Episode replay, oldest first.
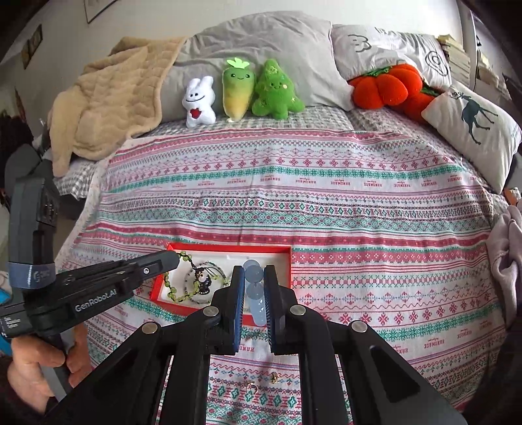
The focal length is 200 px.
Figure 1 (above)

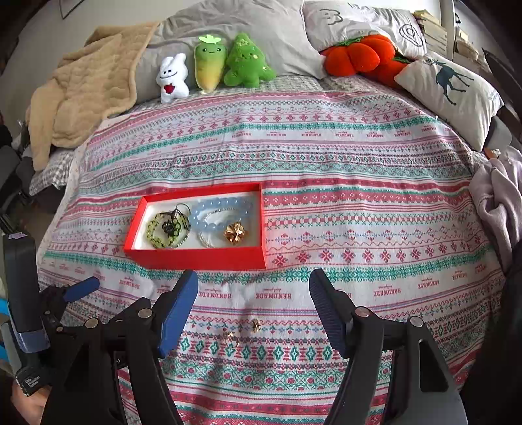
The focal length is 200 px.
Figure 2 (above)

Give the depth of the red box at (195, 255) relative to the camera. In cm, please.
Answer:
21.7 centimeters.
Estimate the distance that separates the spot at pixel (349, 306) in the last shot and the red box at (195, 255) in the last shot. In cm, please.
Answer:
17.8 centimeters.
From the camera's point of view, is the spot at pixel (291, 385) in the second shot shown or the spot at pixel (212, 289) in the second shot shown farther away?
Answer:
The spot at pixel (212, 289) in the second shot shown.
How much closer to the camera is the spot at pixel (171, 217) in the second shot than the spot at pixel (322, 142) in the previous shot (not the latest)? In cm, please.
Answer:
17.7 centimeters.
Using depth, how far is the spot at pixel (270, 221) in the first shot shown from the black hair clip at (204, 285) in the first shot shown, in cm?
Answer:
15.3 centimeters.
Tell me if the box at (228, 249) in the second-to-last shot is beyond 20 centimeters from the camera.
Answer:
Yes.
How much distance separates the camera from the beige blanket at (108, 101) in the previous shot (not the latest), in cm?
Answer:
64.2 centimeters.
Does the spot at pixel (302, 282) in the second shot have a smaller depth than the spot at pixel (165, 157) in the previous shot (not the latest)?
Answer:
Yes.
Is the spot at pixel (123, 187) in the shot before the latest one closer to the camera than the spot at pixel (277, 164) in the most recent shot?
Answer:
No.
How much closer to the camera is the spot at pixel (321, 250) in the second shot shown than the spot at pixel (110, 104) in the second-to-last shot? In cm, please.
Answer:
40.9 centimeters.
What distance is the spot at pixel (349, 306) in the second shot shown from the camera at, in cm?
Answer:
7.5 centimeters.
